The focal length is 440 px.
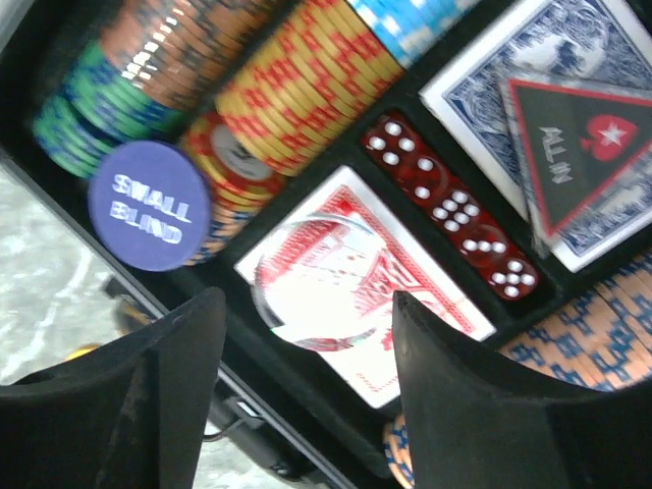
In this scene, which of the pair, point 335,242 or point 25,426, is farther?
point 335,242

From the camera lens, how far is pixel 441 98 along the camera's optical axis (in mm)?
155

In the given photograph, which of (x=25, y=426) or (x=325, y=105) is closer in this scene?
(x=25, y=426)

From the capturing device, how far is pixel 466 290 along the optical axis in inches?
7.08

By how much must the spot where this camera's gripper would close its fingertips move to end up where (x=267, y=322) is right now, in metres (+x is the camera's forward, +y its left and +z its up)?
(0.037, 0.018, -0.015)

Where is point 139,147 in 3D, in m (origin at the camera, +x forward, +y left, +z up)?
(0.155, 0.066, 0.034)

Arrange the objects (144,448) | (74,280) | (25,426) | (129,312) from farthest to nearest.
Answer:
(74,280) → (129,312) → (144,448) → (25,426)

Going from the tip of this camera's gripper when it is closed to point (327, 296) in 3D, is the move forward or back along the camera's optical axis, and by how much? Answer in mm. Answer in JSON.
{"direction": "forward", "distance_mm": 33}

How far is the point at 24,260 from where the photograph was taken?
0.766 feet

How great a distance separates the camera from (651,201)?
15.7 centimetres

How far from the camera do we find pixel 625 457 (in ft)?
0.128

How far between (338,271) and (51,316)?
173 mm

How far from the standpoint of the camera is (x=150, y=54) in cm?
14.5

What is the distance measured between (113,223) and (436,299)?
12.8 cm

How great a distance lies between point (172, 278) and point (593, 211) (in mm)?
161

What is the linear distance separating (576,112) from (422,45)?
0.182 ft

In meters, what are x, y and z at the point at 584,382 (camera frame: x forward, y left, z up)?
(0.161, -0.094, -0.050)

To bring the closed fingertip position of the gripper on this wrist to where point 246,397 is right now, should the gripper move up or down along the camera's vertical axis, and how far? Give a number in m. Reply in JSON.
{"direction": "down", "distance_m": 0.044}

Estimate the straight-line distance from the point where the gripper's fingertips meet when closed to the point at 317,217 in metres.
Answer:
0.036

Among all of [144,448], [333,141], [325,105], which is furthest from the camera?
[333,141]

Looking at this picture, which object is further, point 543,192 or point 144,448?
point 543,192

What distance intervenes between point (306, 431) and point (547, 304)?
112mm

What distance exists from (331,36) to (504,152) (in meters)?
0.074

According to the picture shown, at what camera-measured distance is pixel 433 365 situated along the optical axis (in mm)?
91

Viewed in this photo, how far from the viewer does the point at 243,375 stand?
178mm

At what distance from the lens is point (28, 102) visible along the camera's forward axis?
164 mm

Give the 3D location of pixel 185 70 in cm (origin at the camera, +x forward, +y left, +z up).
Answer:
(15.0, 4.8, 5.9)
